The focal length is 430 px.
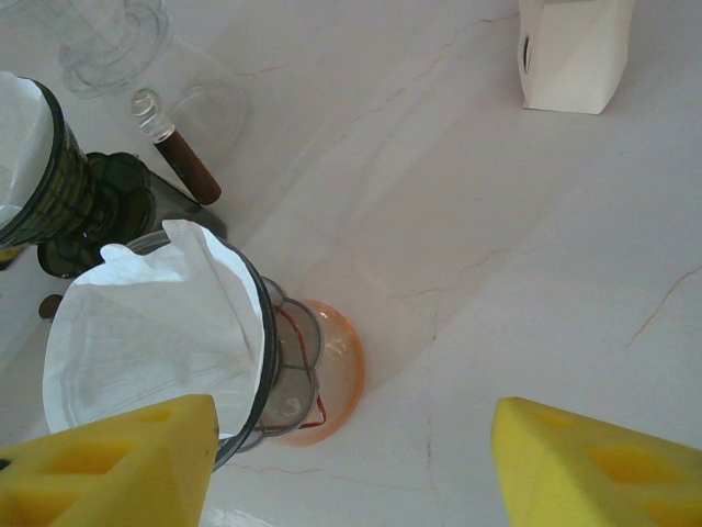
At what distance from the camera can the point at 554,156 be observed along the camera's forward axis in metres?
0.32

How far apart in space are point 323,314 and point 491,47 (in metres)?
0.27

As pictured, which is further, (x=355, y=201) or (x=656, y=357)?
(x=355, y=201)

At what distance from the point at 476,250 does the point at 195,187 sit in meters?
0.23

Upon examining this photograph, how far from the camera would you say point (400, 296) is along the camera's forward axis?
1.059ft

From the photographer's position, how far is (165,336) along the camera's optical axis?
0.21m

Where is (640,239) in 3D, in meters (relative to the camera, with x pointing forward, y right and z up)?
(0.290, 0.198, 0.016)

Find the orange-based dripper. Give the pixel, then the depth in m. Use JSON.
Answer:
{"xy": [313, 379], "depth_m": 0.232}

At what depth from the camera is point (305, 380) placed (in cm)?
23.2

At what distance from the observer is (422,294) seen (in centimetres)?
31.9

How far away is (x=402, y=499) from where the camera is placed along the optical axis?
28.4cm

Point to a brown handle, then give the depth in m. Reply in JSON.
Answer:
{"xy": [189, 167], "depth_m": 0.338}

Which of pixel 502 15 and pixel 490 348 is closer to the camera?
pixel 490 348

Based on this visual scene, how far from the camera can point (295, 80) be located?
1.345 feet

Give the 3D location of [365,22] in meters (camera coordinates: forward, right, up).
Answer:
(0.407, 0.016, 0.229)

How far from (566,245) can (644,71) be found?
151 millimetres

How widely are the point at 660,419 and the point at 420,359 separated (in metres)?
0.15

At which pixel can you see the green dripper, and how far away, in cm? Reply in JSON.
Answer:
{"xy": [44, 176], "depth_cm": 21.4}

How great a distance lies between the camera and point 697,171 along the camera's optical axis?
0.29 metres

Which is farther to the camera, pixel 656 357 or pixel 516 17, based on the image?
pixel 516 17
